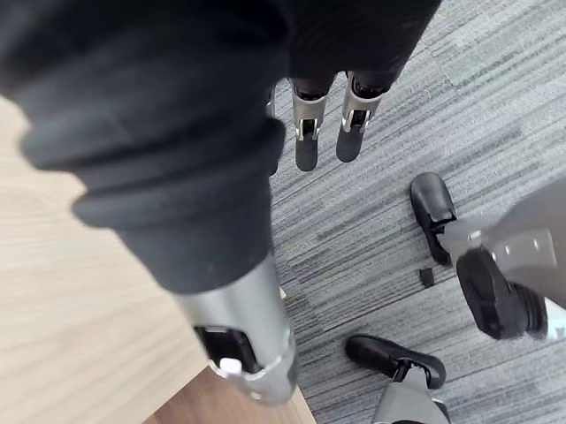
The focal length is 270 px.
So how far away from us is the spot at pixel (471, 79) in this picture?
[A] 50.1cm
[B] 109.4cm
A

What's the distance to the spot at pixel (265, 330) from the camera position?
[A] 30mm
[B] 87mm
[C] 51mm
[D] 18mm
B

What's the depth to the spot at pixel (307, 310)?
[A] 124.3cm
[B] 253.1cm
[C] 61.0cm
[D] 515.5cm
C

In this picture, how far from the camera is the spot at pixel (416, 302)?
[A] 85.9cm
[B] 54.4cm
B

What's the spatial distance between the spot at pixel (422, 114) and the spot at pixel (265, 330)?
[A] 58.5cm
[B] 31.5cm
A

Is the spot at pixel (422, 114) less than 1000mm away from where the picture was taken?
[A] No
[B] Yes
B

